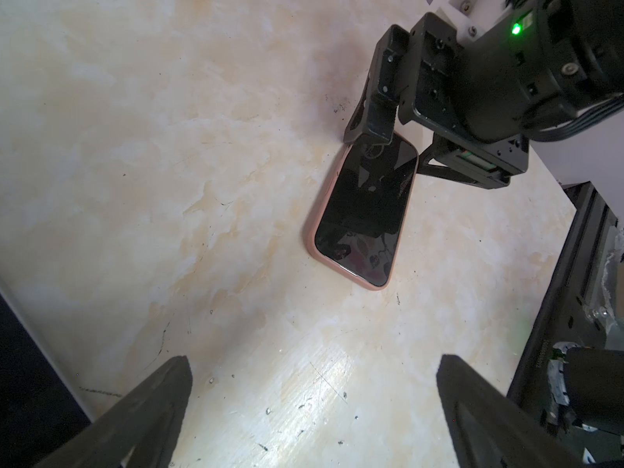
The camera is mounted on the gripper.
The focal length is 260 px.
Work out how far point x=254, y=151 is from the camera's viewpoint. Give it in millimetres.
205 millimetres
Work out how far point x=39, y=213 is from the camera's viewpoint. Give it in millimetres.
146 millimetres
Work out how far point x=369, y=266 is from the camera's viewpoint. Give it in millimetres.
208 millimetres
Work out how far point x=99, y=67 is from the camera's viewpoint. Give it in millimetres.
175 millimetres
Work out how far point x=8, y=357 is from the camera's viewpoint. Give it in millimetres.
124 millimetres
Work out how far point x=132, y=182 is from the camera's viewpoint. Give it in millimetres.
167 millimetres
